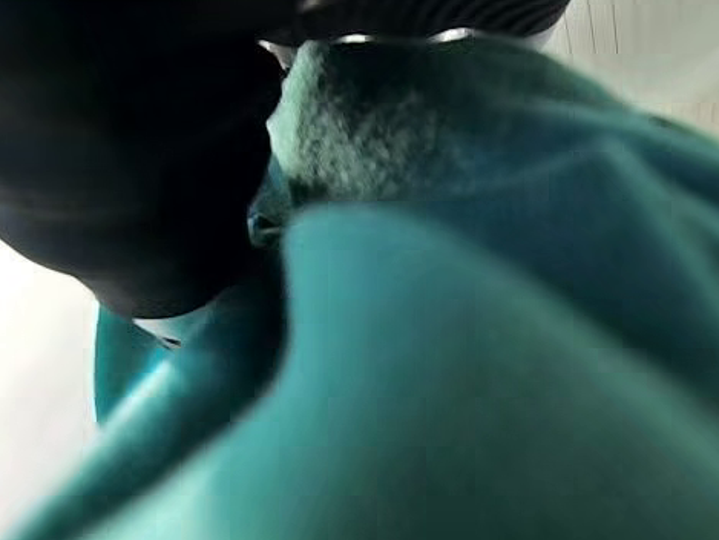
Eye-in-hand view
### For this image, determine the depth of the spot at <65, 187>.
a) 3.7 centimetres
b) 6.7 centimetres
b)

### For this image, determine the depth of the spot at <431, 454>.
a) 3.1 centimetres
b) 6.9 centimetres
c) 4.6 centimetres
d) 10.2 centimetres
b)

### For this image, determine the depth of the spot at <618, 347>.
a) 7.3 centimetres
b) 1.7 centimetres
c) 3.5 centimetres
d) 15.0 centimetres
a)

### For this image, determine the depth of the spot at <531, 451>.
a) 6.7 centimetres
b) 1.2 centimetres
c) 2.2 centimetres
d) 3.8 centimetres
a)

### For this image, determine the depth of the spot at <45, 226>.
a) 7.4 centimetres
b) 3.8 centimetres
a)

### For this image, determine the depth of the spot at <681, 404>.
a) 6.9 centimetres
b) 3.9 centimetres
a)

